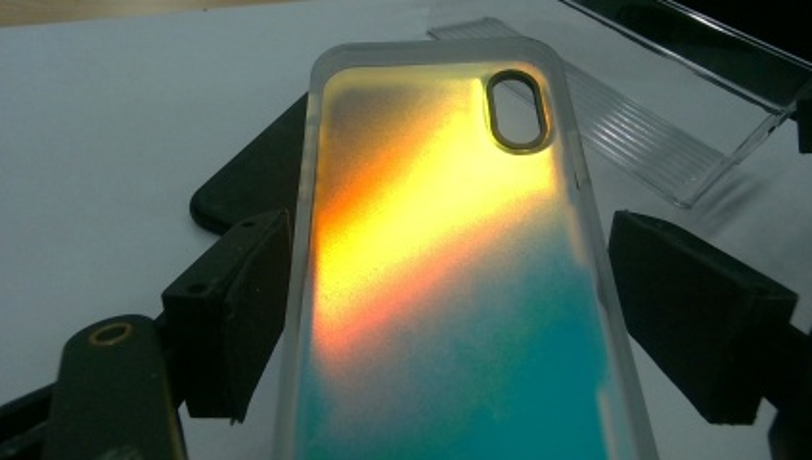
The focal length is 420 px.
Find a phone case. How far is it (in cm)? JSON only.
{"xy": [458, 359], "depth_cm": 7.7}
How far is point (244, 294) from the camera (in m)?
0.07
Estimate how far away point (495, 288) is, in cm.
8.2
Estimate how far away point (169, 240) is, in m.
0.18
